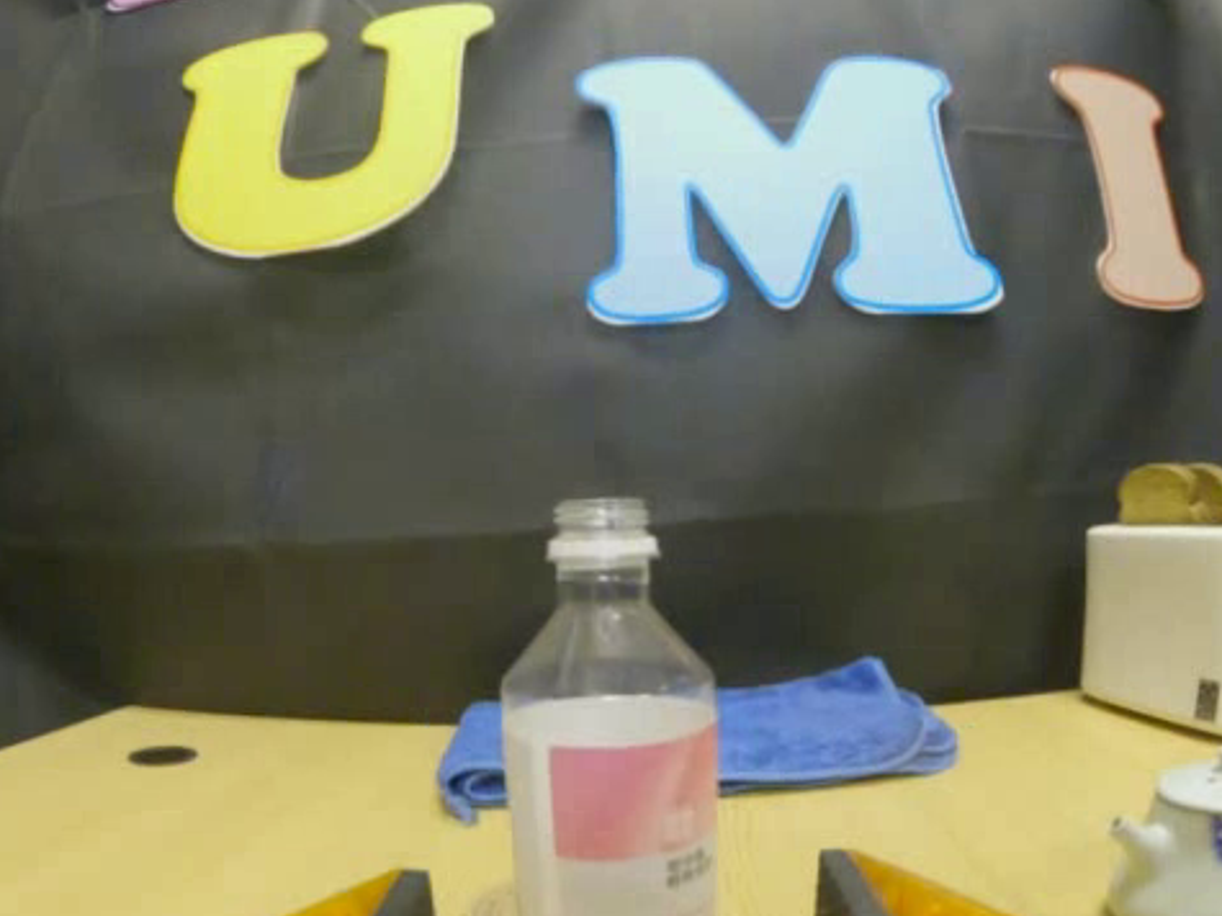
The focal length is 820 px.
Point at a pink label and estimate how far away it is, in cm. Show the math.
Location: (634, 793)
Edges: (552, 803), (714, 787)
Span in pixels = √((714 − 552)² + (803 − 787)²) = 163 px
Physical span ≈ 4.5 cm
Distance from the camera = focal length × physical span ÷ span in pixels = 820 × 4.5 ÷ 163 = 22.6 cm
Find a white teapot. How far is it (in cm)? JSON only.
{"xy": [1205, 883], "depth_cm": 21.5}
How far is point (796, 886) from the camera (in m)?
0.362
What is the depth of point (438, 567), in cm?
68.3
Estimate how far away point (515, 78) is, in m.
0.694
